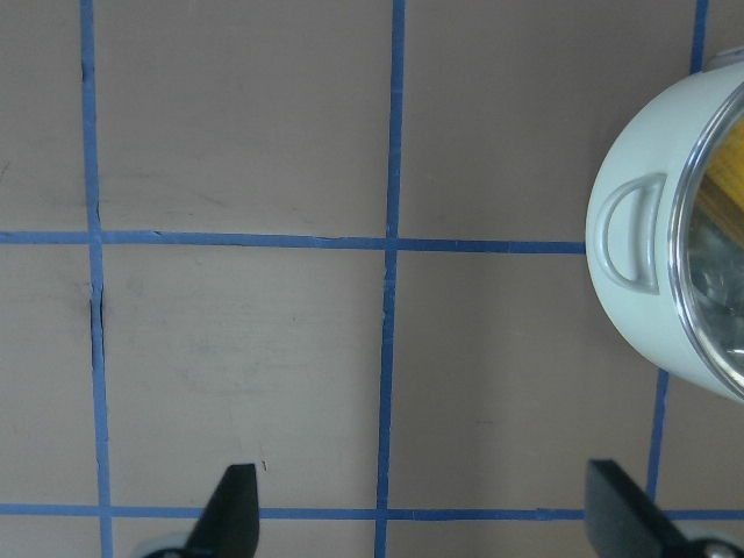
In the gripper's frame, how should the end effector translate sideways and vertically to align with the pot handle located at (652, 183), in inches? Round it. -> Move 6 in right and 4 in up.
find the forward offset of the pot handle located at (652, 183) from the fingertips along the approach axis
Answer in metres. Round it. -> That'd be 0.18 m.
